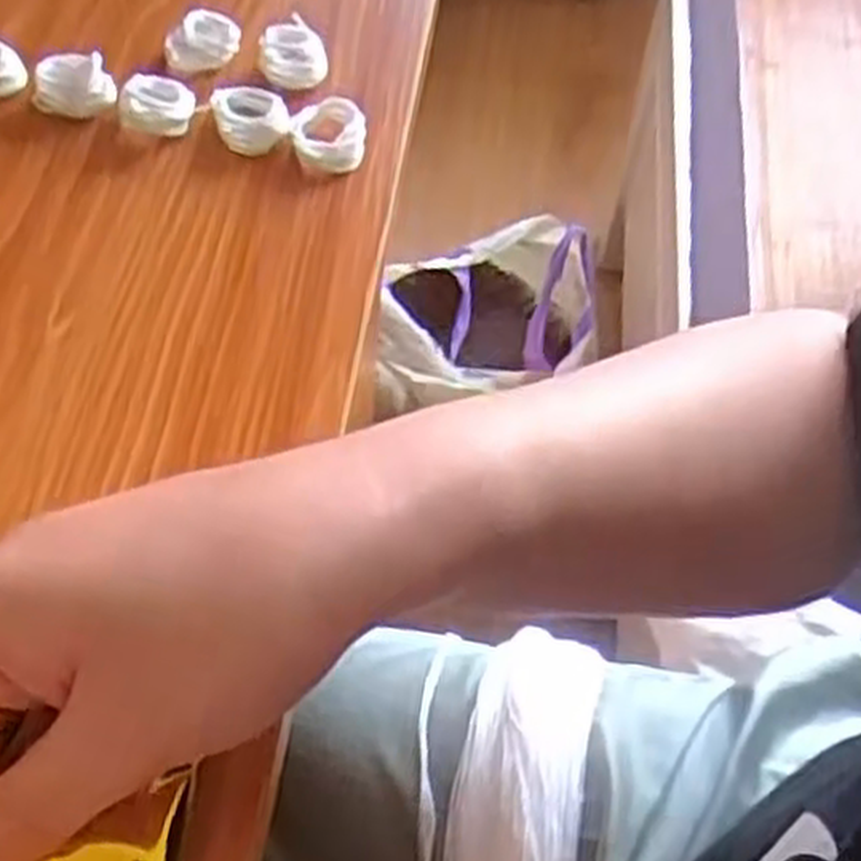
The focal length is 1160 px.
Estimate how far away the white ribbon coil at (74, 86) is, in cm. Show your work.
Edges: (31, 90), (117, 90)
Physical size ≈ 3.3 cm
Size in pixels = 117 - 31 = 86 px
Distance = focal length * physical size / size in pixels = 1160 * 3.3 / 86 = 44.5 cm
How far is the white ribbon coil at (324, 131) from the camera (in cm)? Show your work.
Edges: (329, 96), (329, 176)
Physical size ≈ 3.0 cm
Size in pixels = 176 - 96 = 80 px
Distance = focal length * physical size / size in pixels = 1160 * 3.0 / 80 = 43.5 cm
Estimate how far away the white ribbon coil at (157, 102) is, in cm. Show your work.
Edges: (116, 105), (197, 105)
Physical size ≈ 3.1 cm
Size in pixels = 197 - 116 = 81 px
Distance = focal length * physical size / size in pixels = 1160 * 3.1 / 81 = 44.4 cm
